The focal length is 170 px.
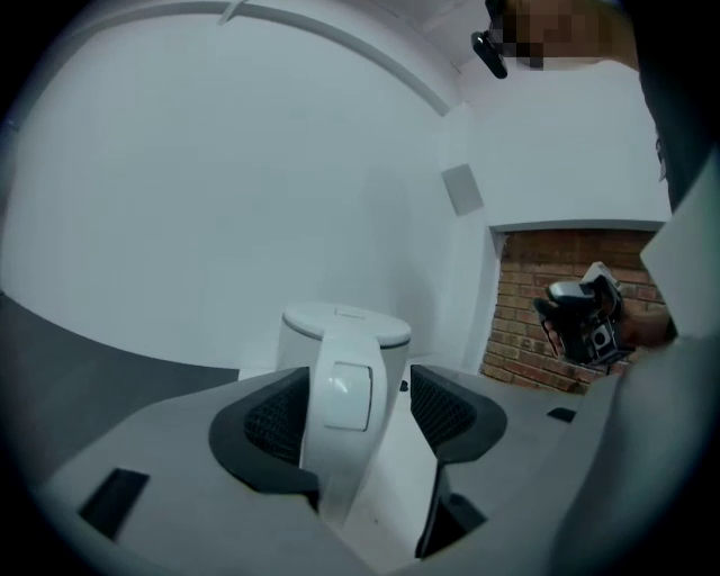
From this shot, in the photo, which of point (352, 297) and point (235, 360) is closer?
point (235, 360)

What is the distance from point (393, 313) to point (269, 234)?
1.398 ft

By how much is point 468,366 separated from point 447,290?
1.144 ft

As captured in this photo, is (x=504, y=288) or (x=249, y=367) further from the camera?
(x=504, y=288)

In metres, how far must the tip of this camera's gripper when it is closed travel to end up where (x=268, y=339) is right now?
0.344

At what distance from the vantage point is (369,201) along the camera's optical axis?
466 millimetres

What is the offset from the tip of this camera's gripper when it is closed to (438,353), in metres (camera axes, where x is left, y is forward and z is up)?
(-0.347, 0.574, -0.239)

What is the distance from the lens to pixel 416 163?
1.805ft

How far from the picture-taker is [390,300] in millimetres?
542

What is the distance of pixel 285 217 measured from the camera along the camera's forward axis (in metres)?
0.359

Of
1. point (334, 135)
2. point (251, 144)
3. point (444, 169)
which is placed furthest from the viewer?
point (444, 169)

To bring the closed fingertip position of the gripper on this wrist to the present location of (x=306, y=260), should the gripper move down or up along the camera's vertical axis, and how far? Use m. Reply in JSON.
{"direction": "up", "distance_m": 0.119}

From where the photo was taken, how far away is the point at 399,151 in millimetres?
506

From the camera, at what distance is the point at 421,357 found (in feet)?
2.098

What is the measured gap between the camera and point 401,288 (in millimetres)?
558

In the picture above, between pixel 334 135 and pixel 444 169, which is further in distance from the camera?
pixel 444 169

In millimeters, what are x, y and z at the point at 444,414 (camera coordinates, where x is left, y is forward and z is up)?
(-36, 56, -53)

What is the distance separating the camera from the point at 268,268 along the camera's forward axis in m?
0.354

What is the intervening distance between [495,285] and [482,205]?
362 millimetres

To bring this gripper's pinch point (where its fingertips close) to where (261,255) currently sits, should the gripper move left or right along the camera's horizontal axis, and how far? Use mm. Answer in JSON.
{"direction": "left", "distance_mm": 221}

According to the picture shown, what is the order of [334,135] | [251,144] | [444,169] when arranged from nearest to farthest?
[251,144] → [334,135] → [444,169]

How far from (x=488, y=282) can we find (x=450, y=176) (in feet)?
1.607

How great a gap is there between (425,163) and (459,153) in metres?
0.163

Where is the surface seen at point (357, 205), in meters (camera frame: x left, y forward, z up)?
(0.002, 0.447, 0.231)

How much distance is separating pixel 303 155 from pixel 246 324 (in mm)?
432

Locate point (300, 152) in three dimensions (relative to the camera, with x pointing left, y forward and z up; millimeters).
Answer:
(144, 351, 343)

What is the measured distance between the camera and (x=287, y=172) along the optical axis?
1.132 ft
